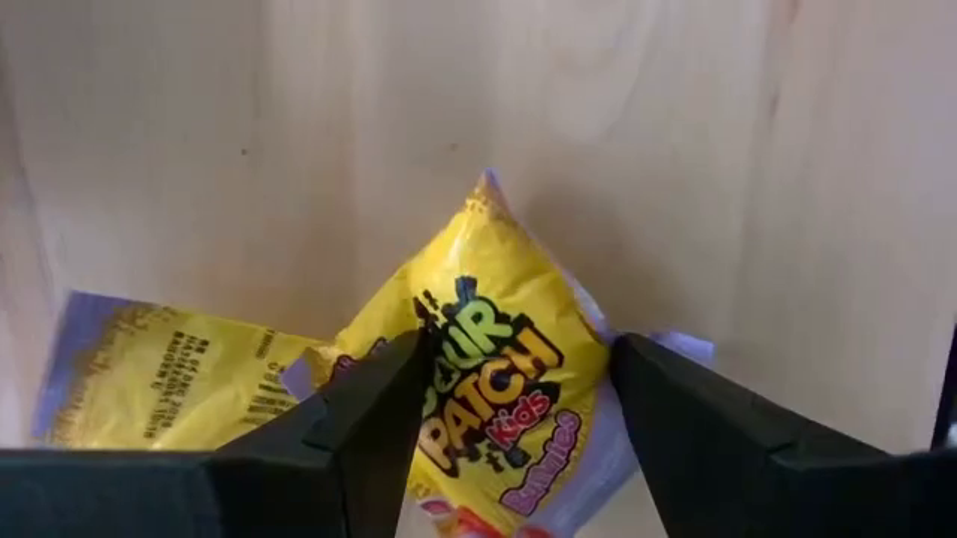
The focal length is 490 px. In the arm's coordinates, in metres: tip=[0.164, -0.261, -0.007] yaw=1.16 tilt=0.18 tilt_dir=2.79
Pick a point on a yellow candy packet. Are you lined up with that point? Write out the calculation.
Yellow candy packet: pixel (524, 462)
Spot straight below the gripper: (526, 357)
Error right in the picture ≈ -0.001 m
Error up in the picture ≈ -0.018 m
Picture right, in the arm's axes = (cos(yaw), sin(yaw)) = (cos(1.16), sin(1.16)) = (0.399, 0.917)
Picture up, in the arm's axes = (-sin(yaw), cos(yaw)) = (-0.917, 0.399)
Move = error right × picture right + error up × picture up = -0.001 × (0.399, 0.917) + (-0.018) × (-0.917, 0.399) = (0.016, -0.008) m
Target = tip + move = (0.164, -0.261) + (0.016, -0.008) = (0.180, -0.269) m
Distance to move = √(0.016² + (-0.008)²) = 0.018 m
Lined up (within 0.02 m)? 0.018 < 0.02, so yes
